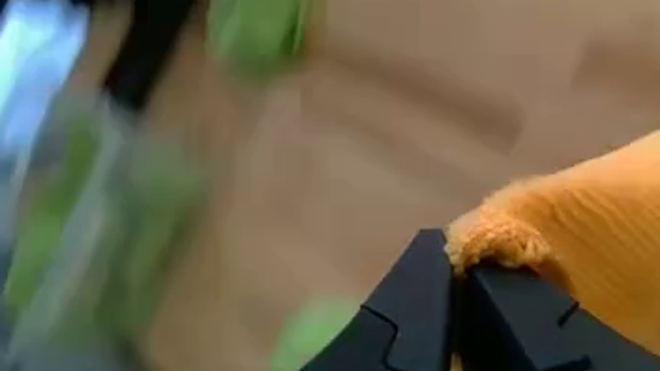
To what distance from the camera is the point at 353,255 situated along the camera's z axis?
0.558 m

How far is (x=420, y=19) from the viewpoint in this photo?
1.842 ft

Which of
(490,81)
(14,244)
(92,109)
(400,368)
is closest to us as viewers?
(400,368)

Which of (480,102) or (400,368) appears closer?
(400,368)

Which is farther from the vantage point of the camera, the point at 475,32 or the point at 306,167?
the point at 306,167

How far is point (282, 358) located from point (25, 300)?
0.247 m

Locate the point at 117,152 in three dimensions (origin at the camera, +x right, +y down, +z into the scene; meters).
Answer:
(-0.184, -0.030, 0.559)

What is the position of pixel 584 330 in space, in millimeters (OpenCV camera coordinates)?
(29, 16, 67)

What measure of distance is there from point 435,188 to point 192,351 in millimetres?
312

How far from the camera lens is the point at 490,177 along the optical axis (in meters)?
0.494

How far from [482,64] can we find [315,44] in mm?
191

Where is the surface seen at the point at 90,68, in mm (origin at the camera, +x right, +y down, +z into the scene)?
(-305, -153, 818)

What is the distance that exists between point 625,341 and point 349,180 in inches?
20.18

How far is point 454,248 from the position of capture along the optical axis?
0.095 m

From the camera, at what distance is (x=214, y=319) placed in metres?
0.640

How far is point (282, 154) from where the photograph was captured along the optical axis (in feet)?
2.065

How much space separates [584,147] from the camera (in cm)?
45.3

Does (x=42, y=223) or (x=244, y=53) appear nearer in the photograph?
(x=42, y=223)

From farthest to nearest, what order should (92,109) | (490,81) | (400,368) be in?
(92,109)
(490,81)
(400,368)

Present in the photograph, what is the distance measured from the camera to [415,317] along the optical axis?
0.072m

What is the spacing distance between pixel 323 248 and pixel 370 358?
0.517m

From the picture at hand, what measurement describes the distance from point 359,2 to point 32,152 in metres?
0.349

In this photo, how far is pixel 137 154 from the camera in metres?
0.597
